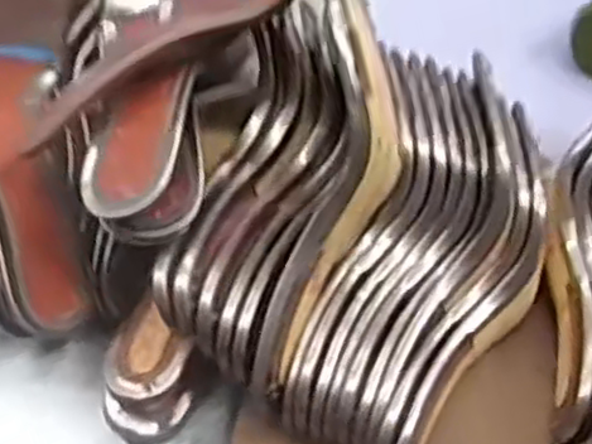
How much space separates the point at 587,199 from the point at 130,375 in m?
0.265

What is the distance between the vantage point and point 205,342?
1.353 ft

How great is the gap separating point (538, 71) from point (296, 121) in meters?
0.244

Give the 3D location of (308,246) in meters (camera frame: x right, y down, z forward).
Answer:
(0.007, 0.012, 0.421)

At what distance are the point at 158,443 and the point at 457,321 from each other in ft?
0.566

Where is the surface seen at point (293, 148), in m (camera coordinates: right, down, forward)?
(-0.001, -0.039, 0.461)

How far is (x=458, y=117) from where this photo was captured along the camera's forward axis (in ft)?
1.553

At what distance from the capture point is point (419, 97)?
47.9 centimetres

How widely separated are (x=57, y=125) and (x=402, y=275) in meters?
0.185

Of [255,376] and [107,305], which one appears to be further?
[107,305]

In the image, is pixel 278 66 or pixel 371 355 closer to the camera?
pixel 371 355

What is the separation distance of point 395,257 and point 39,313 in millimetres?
185

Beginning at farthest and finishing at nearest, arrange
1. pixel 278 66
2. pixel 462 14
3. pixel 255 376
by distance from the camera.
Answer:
pixel 462 14
pixel 278 66
pixel 255 376

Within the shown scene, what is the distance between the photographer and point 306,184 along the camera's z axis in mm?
458

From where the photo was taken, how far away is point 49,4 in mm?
503

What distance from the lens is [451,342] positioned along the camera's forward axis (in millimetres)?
434

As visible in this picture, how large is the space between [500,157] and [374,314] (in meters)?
0.105

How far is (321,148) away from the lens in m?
0.463

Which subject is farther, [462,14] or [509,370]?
[462,14]

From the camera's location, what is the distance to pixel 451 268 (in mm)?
442

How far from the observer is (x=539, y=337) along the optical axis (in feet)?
1.573

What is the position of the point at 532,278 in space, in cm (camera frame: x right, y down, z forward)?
(13.1, 3.1, 46.1)

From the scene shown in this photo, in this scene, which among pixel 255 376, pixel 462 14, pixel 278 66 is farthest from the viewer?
pixel 462 14
